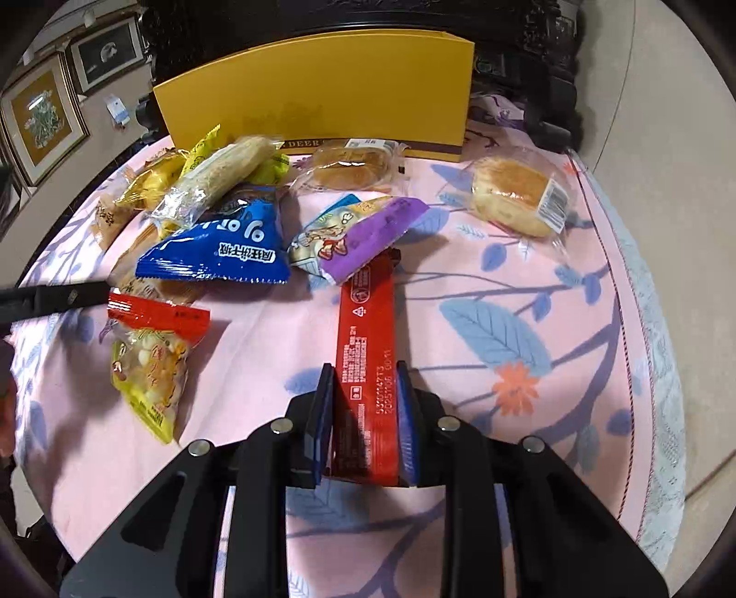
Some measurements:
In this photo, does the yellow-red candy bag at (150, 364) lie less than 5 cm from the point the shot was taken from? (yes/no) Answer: No
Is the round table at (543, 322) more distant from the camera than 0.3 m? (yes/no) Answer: No
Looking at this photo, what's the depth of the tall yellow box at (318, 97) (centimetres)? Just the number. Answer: 19.6
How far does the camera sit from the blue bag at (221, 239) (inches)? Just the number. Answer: 5.4
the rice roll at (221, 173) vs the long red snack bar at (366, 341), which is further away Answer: rice roll
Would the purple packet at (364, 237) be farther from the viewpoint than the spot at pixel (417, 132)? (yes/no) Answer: No
